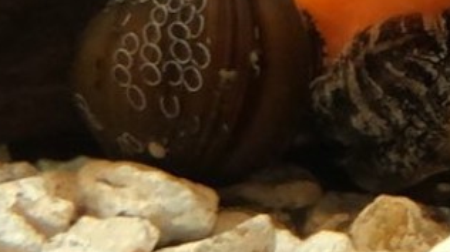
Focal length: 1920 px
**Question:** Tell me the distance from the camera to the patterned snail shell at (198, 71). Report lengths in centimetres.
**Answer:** 16.2 cm

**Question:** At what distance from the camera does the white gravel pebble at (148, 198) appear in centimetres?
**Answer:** 15.2 cm

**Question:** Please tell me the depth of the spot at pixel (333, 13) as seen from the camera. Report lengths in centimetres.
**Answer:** 17.3 cm

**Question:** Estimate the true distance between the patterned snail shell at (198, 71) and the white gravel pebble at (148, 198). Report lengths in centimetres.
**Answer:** 1.4 cm

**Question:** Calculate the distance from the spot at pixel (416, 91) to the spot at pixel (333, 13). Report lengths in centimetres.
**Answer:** 1.1 cm

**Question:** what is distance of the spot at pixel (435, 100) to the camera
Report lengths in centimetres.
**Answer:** 16.8 cm

